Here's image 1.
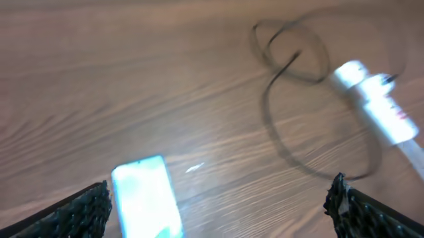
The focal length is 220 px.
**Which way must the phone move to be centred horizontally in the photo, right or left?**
right

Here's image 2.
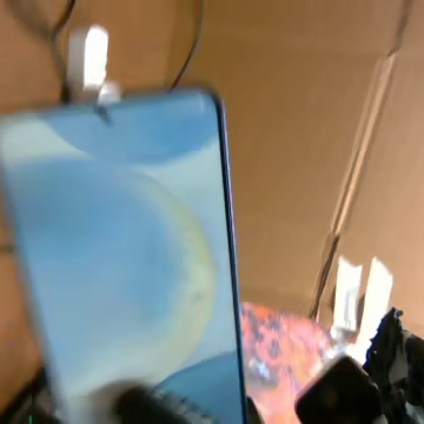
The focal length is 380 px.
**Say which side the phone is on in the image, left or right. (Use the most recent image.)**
left

